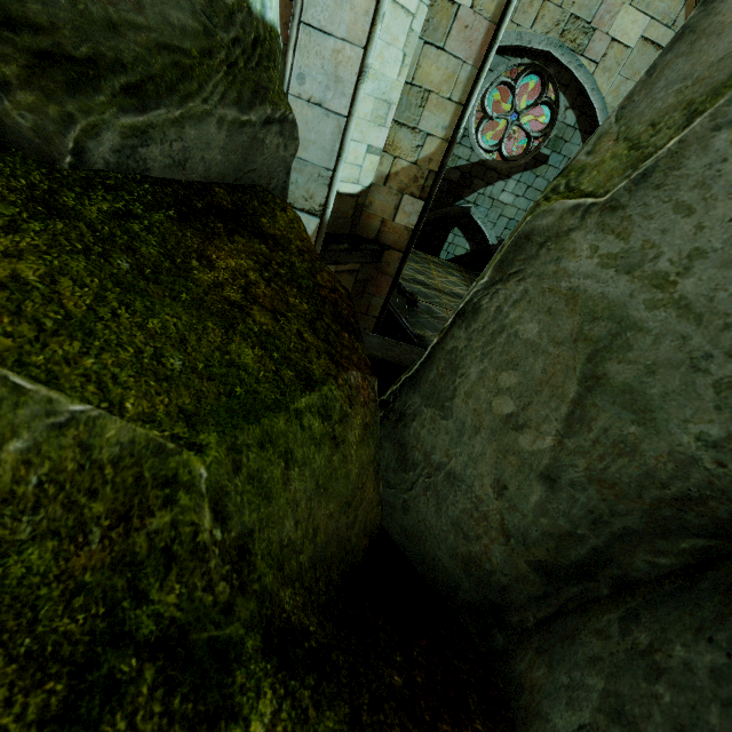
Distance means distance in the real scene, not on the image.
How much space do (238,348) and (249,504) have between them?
43 centimetres

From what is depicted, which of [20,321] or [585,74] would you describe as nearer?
[20,321]

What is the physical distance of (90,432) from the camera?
719 millimetres

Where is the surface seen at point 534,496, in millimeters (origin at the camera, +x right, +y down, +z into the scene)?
(545, 423, 1182)

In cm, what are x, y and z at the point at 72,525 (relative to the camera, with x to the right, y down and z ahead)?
(-56, 30, 70)

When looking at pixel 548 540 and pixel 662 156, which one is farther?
pixel 548 540

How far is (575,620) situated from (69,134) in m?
2.01

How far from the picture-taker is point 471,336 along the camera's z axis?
4.62 ft

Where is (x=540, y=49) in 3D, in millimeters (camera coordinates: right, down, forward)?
(5183, -9397, 10875)

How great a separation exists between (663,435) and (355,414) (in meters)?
0.92

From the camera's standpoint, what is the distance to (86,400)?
0.72 m

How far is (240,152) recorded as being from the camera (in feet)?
5.15

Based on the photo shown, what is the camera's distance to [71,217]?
37.5 inches

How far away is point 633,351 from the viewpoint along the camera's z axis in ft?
3.20

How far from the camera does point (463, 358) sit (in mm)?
1451

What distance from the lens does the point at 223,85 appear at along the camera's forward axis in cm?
138

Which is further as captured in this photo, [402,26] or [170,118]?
[402,26]

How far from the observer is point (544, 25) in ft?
34.8

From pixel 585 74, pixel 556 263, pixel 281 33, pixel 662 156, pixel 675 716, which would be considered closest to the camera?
pixel 675 716

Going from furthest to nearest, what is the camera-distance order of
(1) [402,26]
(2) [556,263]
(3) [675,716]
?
(1) [402,26]
(2) [556,263]
(3) [675,716]

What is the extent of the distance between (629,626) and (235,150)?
2054 mm

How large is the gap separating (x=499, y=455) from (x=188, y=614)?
1.02m

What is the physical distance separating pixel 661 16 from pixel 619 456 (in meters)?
15.9
